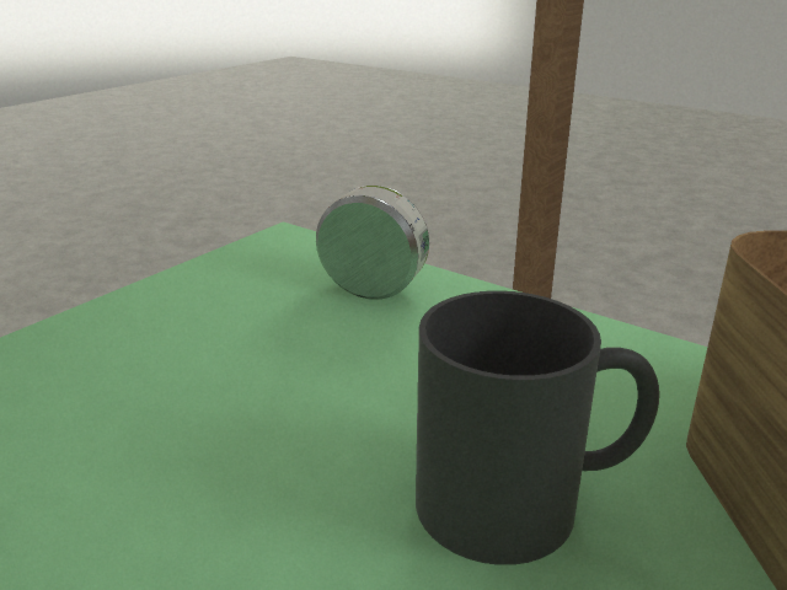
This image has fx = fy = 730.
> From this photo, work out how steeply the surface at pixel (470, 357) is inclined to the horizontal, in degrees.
90
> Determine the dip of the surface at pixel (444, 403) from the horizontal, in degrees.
90
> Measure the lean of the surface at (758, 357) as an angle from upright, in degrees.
0
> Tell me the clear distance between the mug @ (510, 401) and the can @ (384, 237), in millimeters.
176
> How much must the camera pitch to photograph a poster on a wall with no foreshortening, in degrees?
27
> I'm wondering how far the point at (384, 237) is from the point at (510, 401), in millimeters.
268
